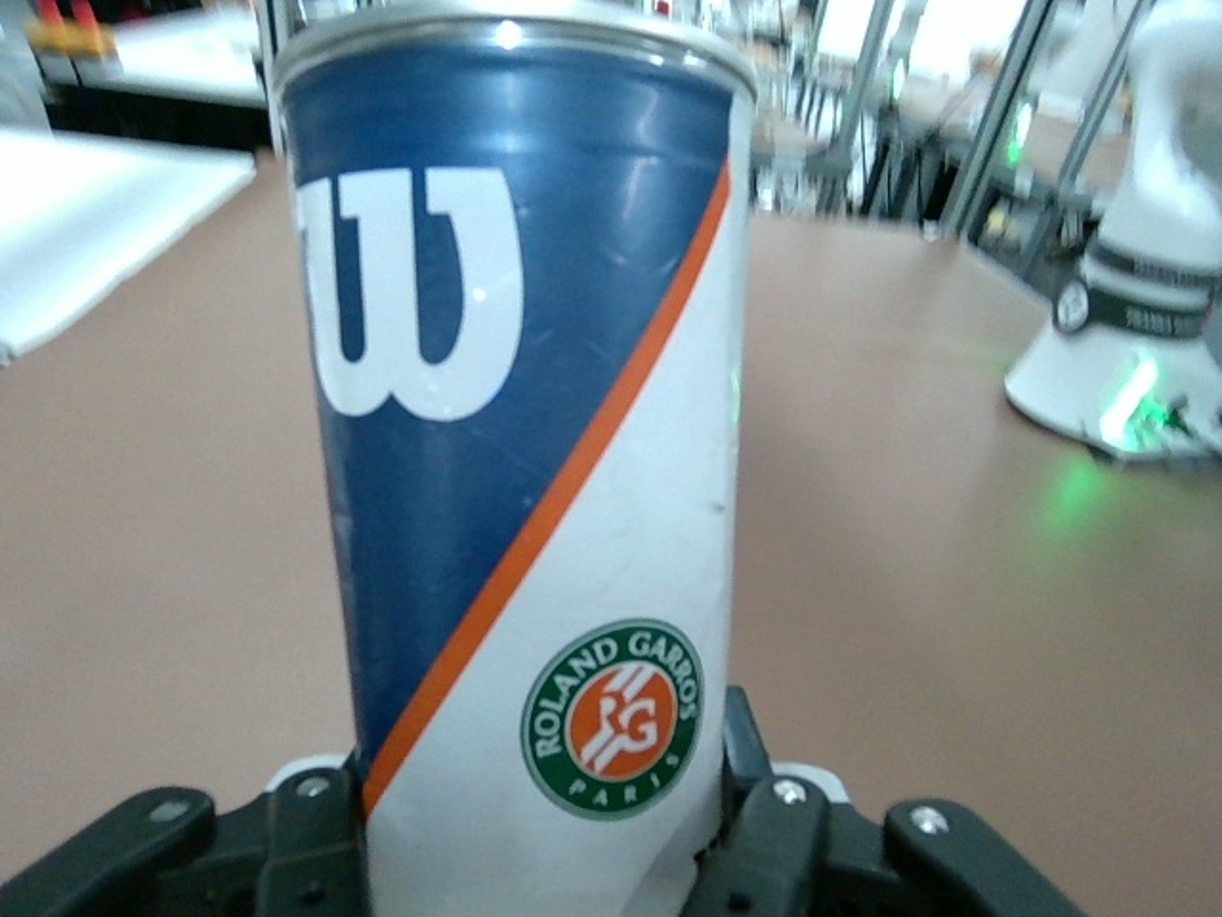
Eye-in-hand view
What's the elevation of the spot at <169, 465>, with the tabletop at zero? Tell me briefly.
It's 0.0 centimetres up.
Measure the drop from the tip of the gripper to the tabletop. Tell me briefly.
I'd estimate 19.6 centimetres.
